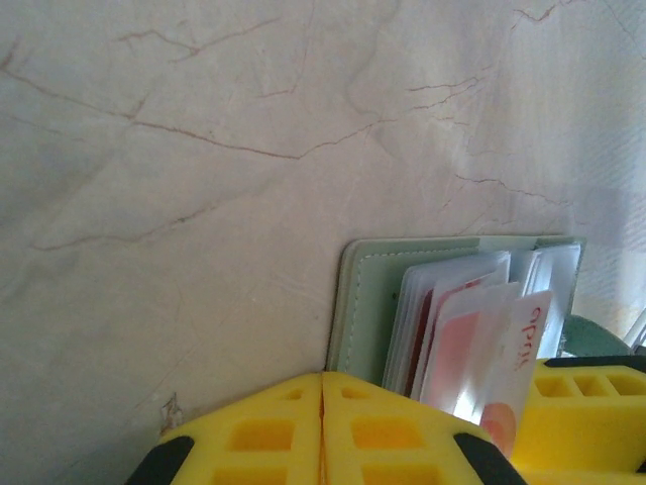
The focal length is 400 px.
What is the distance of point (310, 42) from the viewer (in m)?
0.073

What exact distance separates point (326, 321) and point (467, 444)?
0.128 feet

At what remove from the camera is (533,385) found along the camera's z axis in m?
0.135

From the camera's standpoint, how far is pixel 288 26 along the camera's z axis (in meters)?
0.069

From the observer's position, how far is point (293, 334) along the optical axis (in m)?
0.085

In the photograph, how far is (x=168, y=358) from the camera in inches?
2.64

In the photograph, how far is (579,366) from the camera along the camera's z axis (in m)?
0.141

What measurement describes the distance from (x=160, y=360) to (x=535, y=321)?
105 millimetres

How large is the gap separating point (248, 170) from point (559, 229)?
0.165m

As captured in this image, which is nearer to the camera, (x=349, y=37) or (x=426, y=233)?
(x=349, y=37)

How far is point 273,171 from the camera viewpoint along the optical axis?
73mm

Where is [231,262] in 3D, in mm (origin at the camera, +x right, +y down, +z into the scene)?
(-15, 3, 72)

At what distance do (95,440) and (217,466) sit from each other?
0.069 feet

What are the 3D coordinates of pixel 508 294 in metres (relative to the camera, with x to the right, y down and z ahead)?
(0.053, 0.014, 0.109)

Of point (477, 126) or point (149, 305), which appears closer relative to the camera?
point (149, 305)

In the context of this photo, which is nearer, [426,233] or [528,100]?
[426,233]

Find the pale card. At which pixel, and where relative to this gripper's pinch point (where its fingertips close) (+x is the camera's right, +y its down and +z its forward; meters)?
[510, 354], offset (0.054, -0.004, 0.020)

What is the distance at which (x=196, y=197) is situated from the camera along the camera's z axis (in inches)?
2.55
